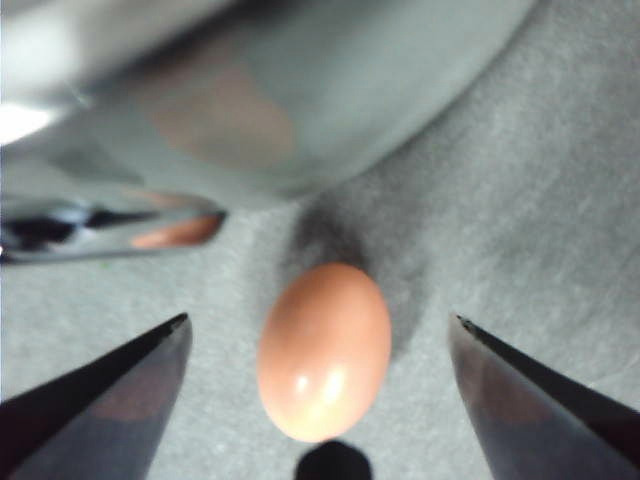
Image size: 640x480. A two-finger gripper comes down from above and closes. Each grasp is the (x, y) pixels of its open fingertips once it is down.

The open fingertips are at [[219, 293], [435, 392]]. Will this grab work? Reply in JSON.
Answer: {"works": true}

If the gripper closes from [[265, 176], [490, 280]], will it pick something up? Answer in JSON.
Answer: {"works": false, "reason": "misses"}

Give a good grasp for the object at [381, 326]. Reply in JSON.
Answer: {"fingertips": [[241, 314], [416, 360]]}

